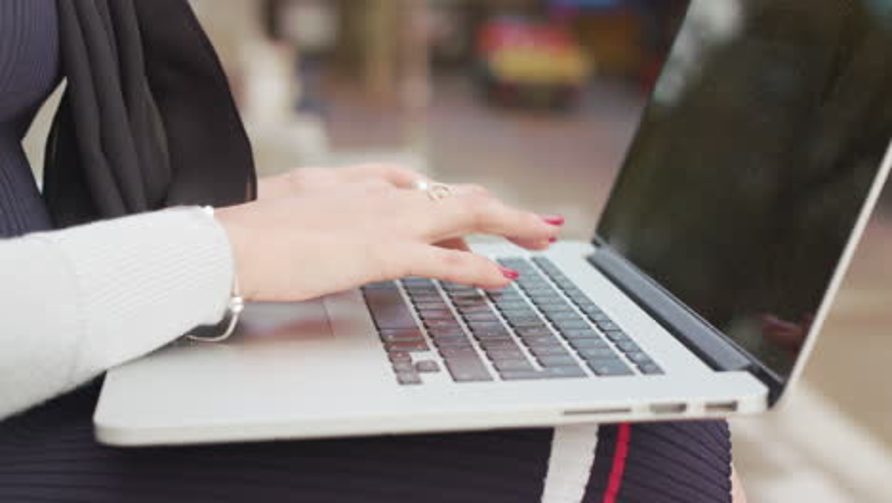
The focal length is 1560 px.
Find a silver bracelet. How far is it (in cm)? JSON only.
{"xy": [231, 307], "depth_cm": 51.6}
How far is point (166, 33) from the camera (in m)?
0.646
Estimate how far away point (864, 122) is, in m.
0.529
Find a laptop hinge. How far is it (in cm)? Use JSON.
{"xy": [671, 313], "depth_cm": 58.2}
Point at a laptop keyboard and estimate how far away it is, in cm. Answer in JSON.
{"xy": [500, 330], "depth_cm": 55.4}
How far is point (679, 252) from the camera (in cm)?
61.1
